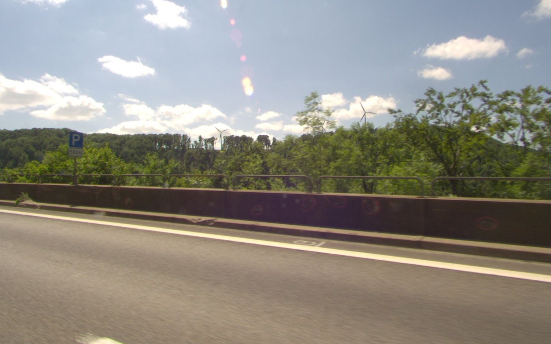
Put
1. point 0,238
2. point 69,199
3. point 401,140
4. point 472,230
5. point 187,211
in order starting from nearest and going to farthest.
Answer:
point 472,230
point 0,238
point 187,211
point 69,199
point 401,140

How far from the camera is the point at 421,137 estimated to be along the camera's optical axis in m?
17.2

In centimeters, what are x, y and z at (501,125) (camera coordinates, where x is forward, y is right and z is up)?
(1350, 879, 176)

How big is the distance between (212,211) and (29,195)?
971 centimetres

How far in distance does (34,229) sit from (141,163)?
16062 millimetres

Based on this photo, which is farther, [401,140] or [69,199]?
[401,140]

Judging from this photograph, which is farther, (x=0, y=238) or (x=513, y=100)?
(x=513, y=100)

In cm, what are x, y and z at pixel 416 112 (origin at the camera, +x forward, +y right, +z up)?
(1661, 675, 276)

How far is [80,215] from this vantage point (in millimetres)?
10938

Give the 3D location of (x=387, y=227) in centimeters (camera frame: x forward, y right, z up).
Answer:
(718, 232, -110)

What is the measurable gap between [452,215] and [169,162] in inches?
844

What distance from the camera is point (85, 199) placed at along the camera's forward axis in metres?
12.6

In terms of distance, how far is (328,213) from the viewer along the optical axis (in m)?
7.84

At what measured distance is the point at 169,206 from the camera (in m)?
10.4

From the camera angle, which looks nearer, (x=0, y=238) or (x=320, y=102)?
(x=0, y=238)

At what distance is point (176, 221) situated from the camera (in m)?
9.38

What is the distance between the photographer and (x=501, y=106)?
14.1 m

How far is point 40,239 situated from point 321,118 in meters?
10.0

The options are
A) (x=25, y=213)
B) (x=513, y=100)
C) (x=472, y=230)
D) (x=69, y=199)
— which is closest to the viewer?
(x=472, y=230)

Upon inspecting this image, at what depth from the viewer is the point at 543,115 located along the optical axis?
12.9 metres

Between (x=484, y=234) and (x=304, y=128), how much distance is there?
8.19 m

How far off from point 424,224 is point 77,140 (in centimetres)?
1293

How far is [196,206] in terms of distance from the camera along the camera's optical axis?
9.89 meters
